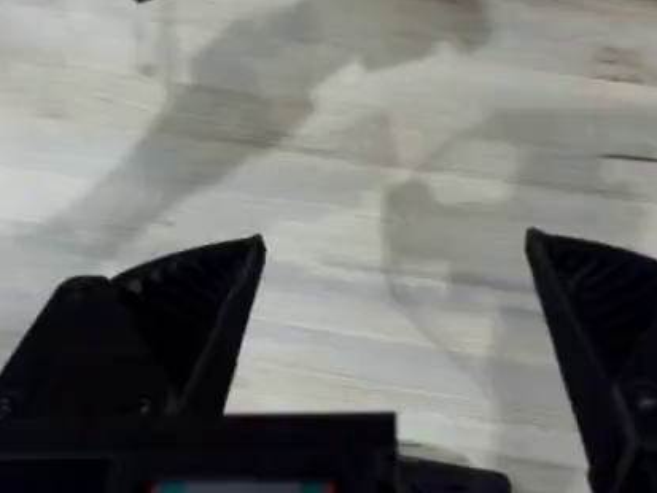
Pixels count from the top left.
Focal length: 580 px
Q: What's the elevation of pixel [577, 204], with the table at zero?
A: 0.0 cm.
